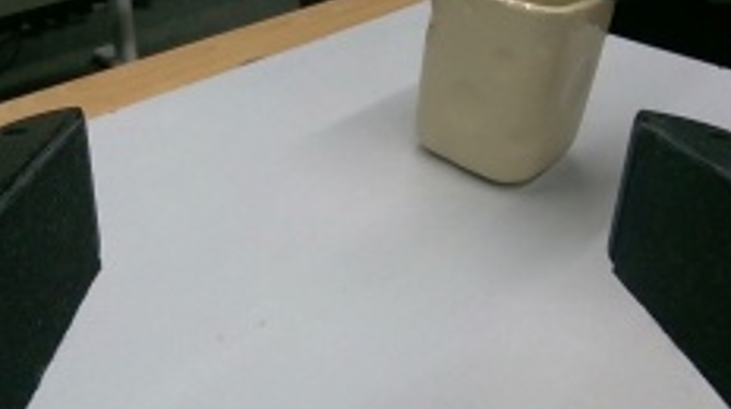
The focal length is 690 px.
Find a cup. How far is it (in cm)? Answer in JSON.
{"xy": [518, 17], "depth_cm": 33.8}
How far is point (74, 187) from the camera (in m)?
0.098
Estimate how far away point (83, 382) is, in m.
0.273
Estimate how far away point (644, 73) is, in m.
0.522
